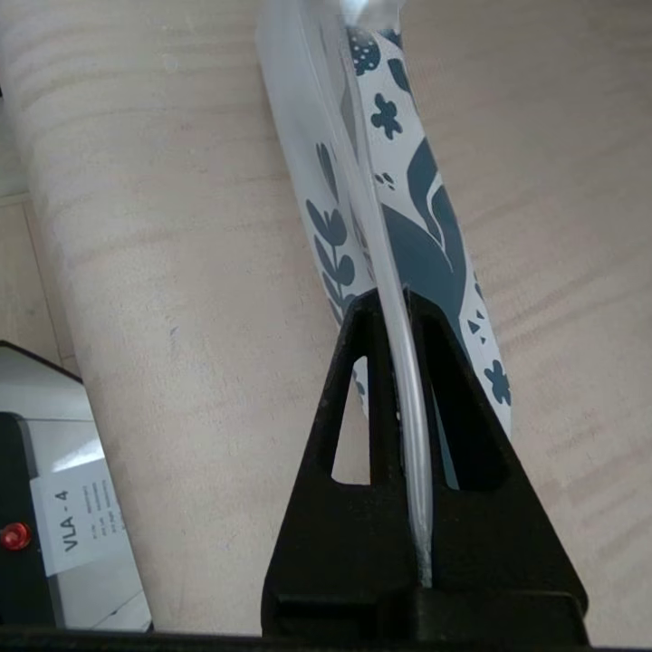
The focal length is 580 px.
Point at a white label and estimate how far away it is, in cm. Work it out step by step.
Position in the image: (75, 503)
Edges: (62, 470), (88, 562)
Apparent span = √((88 - 62)² + (562 - 470)²) = 96 px
Real span ≈ 10.3 cm
Distance from the camera = focal length · real span / apparent span = 580 · 10.3 / 96 = 62.2 cm
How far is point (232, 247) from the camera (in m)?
0.20
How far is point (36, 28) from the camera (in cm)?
22.2
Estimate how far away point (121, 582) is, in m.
0.62
